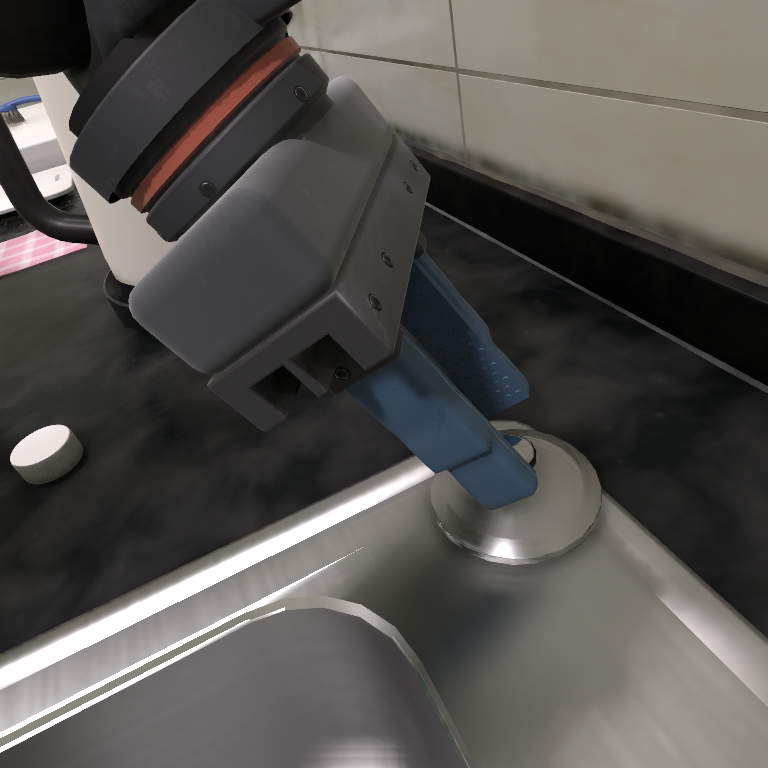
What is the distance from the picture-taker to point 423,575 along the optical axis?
0.211 meters

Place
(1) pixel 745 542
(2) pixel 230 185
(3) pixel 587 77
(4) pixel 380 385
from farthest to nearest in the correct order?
(3) pixel 587 77 → (1) pixel 745 542 → (4) pixel 380 385 → (2) pixel 230 185

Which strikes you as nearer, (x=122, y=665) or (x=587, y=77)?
(x=122, y=665)

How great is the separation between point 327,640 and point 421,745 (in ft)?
0.203

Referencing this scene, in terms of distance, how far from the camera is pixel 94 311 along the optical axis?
0.459 meters

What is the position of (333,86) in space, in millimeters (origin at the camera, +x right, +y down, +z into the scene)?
(-16, -94, 177)

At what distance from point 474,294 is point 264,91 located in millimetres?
252

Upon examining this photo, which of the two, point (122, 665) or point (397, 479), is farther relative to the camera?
point (397, 479)

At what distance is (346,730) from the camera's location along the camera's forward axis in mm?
264

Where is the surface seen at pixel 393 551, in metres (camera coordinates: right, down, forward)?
(0.004, 0.066, 0.222)

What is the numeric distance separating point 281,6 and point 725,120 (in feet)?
0.665

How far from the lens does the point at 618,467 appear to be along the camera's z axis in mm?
236

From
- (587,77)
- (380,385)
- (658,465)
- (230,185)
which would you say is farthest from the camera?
(587,77)

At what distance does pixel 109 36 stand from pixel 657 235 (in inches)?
10.42

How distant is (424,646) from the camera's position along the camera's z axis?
0.625 feet

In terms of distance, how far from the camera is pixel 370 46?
510 mm

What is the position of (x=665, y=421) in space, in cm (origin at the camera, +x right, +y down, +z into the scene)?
(12.5, 1.7, 25.1)

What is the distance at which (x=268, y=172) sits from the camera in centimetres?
12.0

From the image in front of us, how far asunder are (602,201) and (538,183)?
5.9 centimetres

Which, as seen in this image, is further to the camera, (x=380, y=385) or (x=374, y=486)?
(x=374, y=486)

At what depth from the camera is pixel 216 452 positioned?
293 mm

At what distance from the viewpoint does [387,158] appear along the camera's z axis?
183 millimetres

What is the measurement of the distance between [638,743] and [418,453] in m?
0.101
